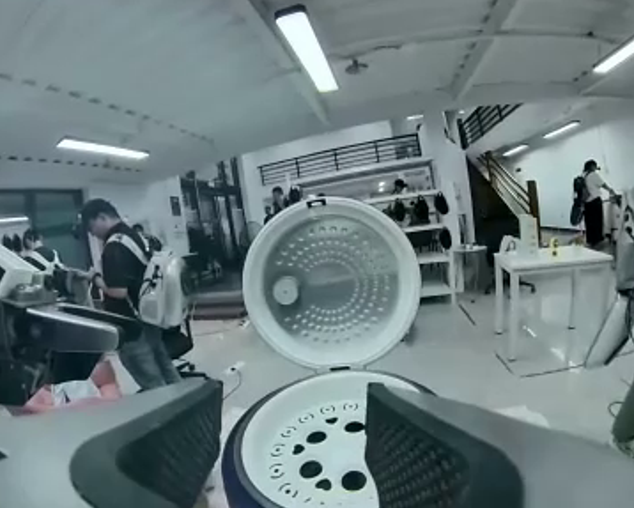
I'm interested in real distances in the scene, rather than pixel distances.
What is the direct line distance between the point at (232,34) and the point at (234,312)? Round it. Use a full sentence.
The straight-line distance between the point at (232,34) and the point at (234,312) is 11 feet.
Where along the depth axis is the point at (248,402), counting from the camera? Round it. Use a full sentence.
The camera sees the point at (248,402) at a depth of 6 feet.
Report the point-to-point distance between the point at (346,379) and the point at (250,20). Round it. Use a full sentence.
The estimated distance from the point at (250,20) to the point at (346,379) is 7 feet.
Guess how far the point at (250,20) is from the lens. Round it. Use a full sentence.
In this image, the depth of the point at (250,20) is roughly 5 feet.
Okay, the point at (234,312) versus the point at (232,34): which one's closer to the camera? Use a full sentence.
Out of the point at (234,312) and the point at (232,34), closest to the camera is the point at (232,34).
I want to know how far the point at (153,78) is from the camera. Round it. Use a full sentence.
In camera coordinates, the point at (153,78) has a depth of 7 feet.
distance camera the point at (397,36)
Round it. Use a full sentence.
Looking through the camera, the point at (397,36) is about 7 feet away.
Please compute the straight-line distance between the point at (248,402) and the point at (397,36). Round it. Use a full sentence.
The real-world distance between the point at (248,402) and the point at (397,36) is approximately 11 feet.
